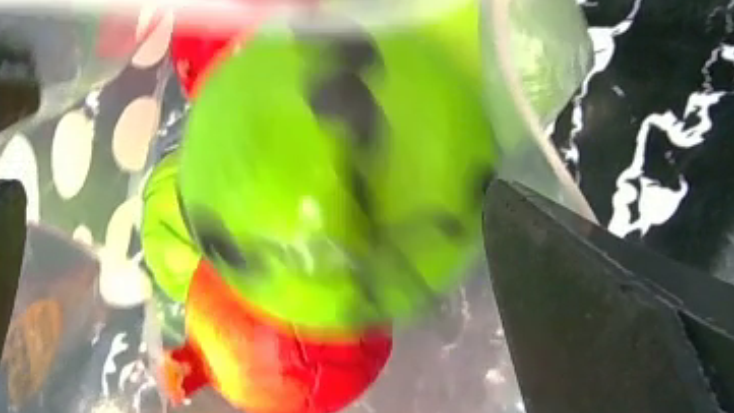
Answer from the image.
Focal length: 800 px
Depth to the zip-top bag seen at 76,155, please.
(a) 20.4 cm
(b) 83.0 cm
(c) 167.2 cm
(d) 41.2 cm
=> d
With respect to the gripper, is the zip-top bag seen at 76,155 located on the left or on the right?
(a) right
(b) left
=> b
